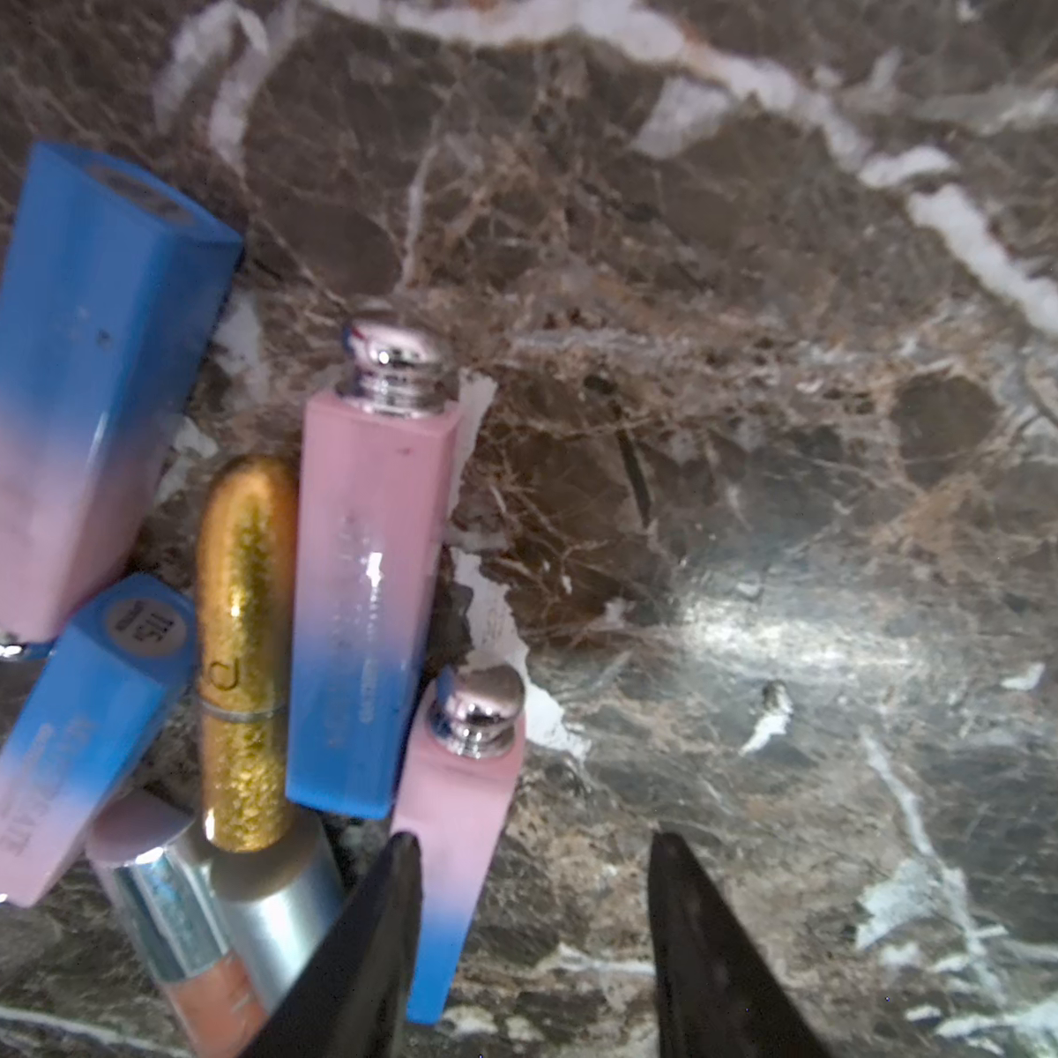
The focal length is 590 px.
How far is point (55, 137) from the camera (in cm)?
8.9
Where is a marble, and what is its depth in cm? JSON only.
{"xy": [904, 538], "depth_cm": 10.2}
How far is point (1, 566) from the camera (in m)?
0.092
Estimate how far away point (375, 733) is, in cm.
10.0
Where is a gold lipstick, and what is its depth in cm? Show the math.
Pixel: (246, 545)
Opposite edges: (201, 653), (289, 653)
Apparent size = 289 − 201 = 88 px
Physical size ≈ 1.4 cm
Depth = focal length × physical size ÷ apparent size = 590 × 1.4 ÷ 88 = 9.4 cm
